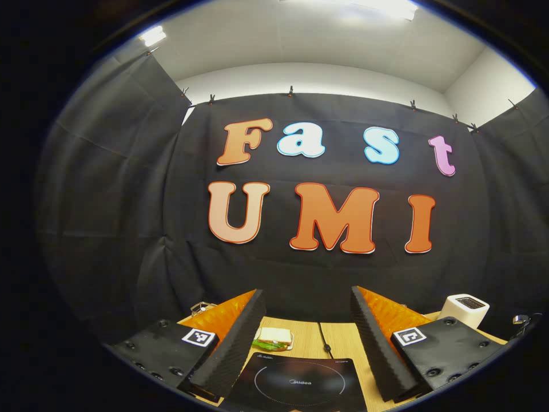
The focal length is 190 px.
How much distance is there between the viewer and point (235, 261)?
75.5 centimetres

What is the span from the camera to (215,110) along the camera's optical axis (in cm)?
109.0

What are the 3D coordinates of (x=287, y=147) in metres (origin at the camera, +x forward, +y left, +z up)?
(0.820, -0.057, 0.313)

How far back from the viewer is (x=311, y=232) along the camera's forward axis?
2.249 ft

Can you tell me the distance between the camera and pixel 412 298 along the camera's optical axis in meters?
0.518

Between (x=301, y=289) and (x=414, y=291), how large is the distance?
514 mm

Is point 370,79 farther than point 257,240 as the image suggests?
Yes

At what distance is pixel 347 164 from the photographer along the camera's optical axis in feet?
2.354

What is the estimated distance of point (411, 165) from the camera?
2.074 ft

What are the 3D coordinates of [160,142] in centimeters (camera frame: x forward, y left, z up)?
(82.7, 67.1, 40.0)

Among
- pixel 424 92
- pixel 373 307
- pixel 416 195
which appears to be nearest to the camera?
pixel 373 307

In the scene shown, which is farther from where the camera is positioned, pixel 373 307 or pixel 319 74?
pixel 319 74

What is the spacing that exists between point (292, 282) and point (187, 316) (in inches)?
24.91

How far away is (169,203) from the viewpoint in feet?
2.678

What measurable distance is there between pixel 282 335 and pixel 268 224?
48.6 cm

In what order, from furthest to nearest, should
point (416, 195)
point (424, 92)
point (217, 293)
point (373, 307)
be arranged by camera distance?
point (424, 92) → point (217, 293) → point (416, 195) → point (373, 307)

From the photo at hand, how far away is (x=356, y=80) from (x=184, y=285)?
2.728 m

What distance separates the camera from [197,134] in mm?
986

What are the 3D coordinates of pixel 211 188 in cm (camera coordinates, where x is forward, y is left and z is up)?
(84.3, 31.0, 9.5)

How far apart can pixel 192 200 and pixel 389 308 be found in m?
0.922

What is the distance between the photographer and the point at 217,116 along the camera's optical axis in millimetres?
1051

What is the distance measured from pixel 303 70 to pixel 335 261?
2567mm

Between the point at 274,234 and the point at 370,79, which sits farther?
the point at 370,79
